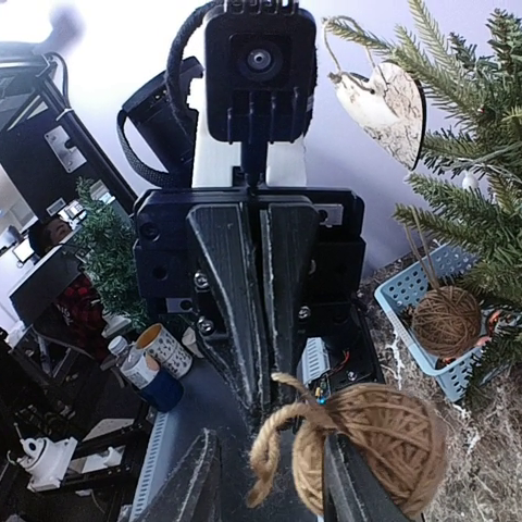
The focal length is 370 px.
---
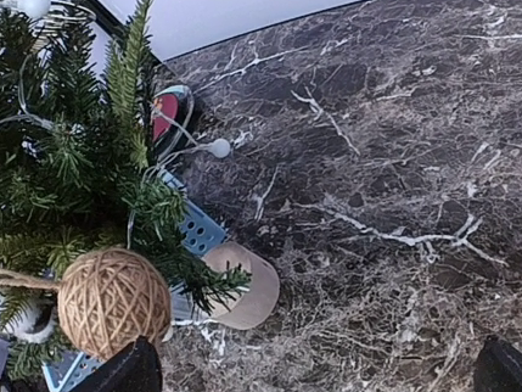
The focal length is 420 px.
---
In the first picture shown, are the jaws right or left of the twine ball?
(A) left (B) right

(A) left

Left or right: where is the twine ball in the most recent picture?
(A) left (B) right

(A) left

